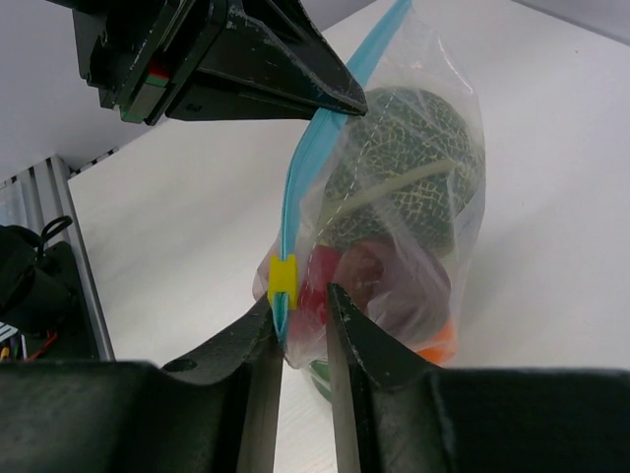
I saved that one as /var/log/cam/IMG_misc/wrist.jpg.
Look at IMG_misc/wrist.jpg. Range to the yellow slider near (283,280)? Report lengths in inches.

4.7 inches

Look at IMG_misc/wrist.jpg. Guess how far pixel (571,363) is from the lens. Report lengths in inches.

11.9 inches

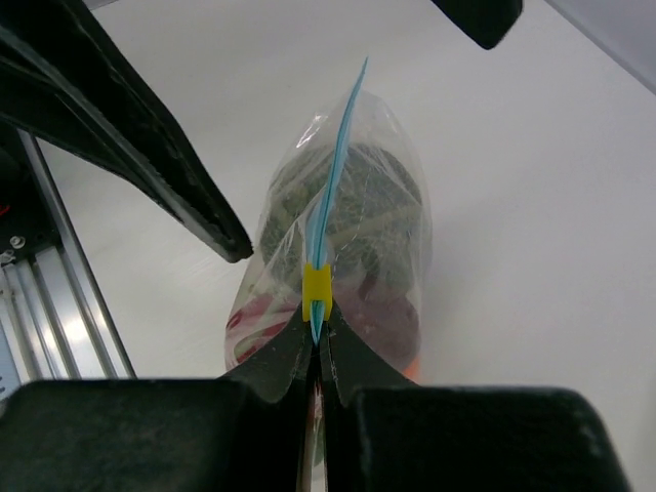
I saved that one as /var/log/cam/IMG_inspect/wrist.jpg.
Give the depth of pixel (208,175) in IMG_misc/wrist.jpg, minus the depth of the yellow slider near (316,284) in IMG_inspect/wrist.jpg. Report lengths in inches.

15.4 inches

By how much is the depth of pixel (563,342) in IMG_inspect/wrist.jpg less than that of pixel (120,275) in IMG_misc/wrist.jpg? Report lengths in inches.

2.6 inches

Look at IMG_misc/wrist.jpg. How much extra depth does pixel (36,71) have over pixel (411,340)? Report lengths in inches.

13.6 inches

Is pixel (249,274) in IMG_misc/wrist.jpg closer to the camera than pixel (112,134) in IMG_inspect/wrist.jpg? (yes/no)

No

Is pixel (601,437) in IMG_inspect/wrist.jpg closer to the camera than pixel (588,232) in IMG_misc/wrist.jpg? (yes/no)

Yes

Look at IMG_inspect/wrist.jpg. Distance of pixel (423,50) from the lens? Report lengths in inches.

21.3 inches

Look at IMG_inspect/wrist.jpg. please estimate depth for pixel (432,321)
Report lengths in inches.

15.8 inches

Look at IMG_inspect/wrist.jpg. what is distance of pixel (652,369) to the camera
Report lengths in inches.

15.2 inches

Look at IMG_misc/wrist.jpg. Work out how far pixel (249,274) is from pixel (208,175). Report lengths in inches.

6.8 inches

